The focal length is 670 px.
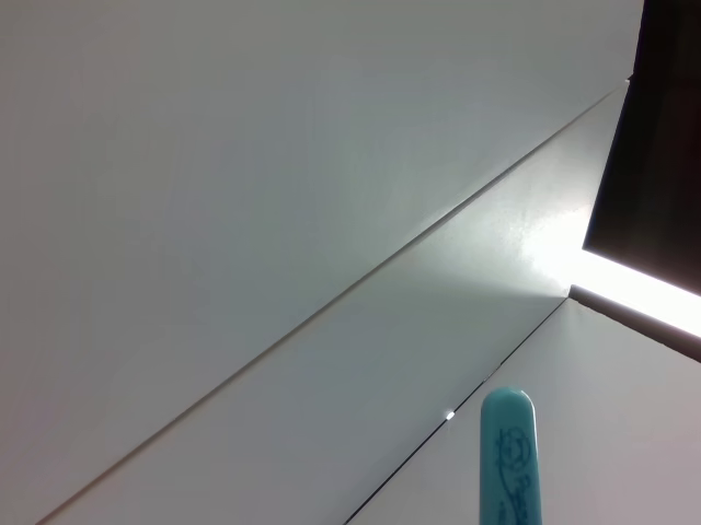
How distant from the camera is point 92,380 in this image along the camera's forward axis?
427mm

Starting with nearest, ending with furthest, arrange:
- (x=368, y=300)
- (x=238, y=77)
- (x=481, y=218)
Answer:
(x=238, y=77) → (x=368, y=300) → (x=481, y=218)

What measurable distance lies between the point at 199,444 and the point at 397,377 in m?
0.289

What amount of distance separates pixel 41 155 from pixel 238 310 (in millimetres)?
198

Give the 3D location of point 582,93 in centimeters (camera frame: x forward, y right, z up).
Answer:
(78.6, 28.0, 20.1)

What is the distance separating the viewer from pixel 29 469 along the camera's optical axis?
0.422m

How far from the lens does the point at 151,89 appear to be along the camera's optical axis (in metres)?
0.367

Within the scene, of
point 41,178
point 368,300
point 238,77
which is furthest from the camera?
point 368,300

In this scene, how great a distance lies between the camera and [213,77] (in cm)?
39.1

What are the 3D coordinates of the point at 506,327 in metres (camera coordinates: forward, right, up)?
(0.971, 0.238, -0.091)

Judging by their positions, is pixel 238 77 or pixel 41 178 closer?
pixel 41 178

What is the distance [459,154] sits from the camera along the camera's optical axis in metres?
0.638

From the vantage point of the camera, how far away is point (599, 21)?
731 millimetres

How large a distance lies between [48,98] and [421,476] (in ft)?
2.383

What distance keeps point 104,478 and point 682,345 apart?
2.914 m

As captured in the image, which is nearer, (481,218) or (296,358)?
(296,358)

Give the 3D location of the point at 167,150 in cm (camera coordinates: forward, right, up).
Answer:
(39.0, -10.2, 6.7)

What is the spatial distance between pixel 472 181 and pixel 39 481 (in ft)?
1.544

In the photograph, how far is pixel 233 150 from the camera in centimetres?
42.7

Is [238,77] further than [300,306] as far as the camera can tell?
No

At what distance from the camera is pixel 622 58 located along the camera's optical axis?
82.7cm

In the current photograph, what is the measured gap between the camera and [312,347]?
600 millimetres

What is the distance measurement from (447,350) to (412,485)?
0.645 ft
